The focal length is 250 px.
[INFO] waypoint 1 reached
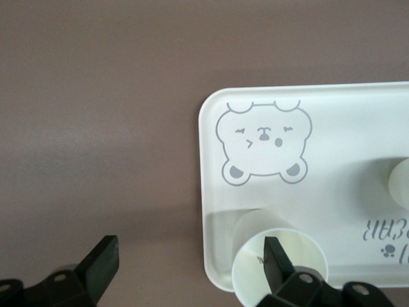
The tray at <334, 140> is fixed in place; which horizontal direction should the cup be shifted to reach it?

Left.

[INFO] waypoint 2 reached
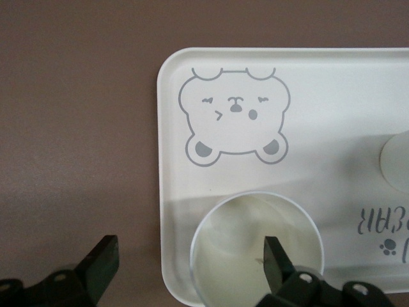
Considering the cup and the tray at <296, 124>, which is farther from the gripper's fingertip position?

The cup.

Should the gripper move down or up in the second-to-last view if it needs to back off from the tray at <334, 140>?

Down.

